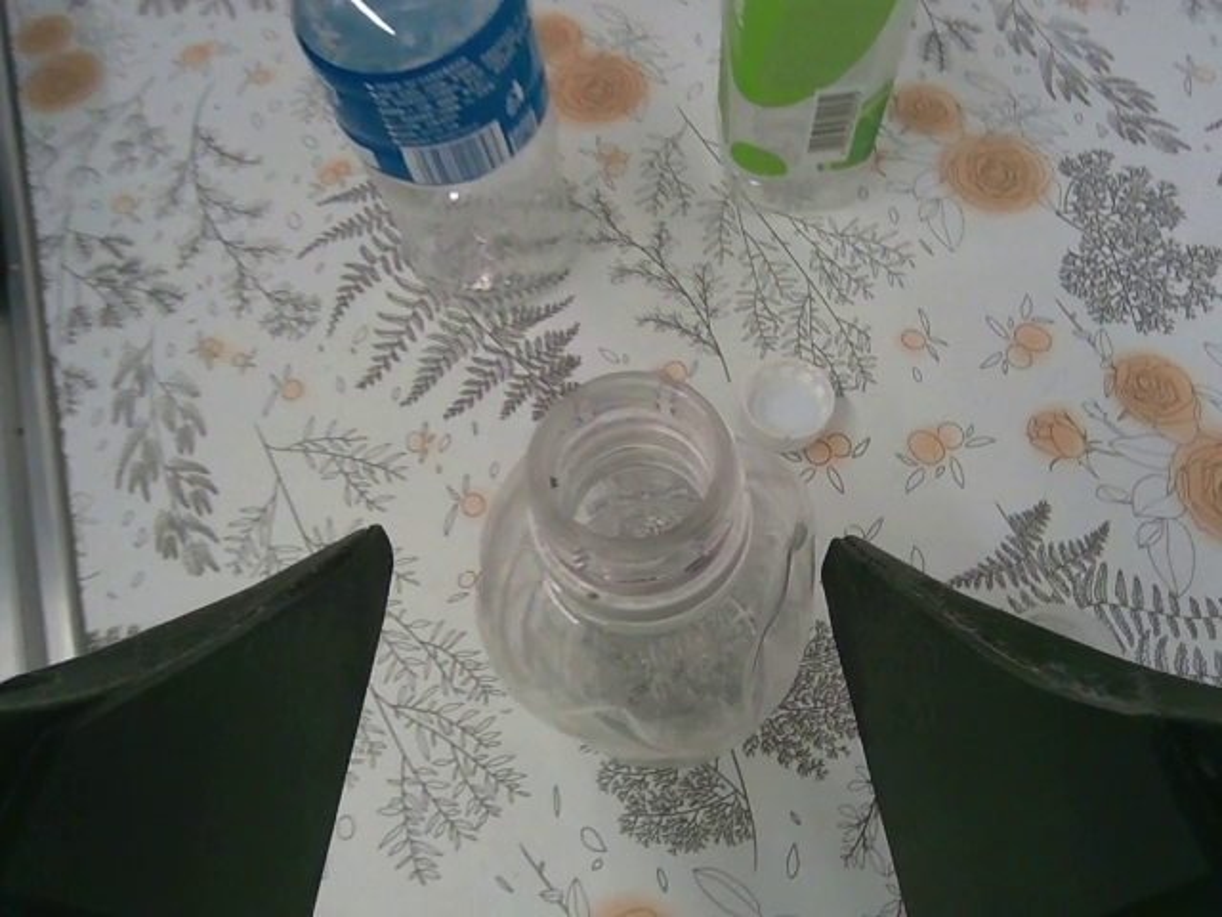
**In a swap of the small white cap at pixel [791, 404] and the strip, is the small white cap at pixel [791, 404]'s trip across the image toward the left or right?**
Left.

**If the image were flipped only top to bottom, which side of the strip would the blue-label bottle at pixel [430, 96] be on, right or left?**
Right.

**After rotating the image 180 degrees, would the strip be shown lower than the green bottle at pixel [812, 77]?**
No.

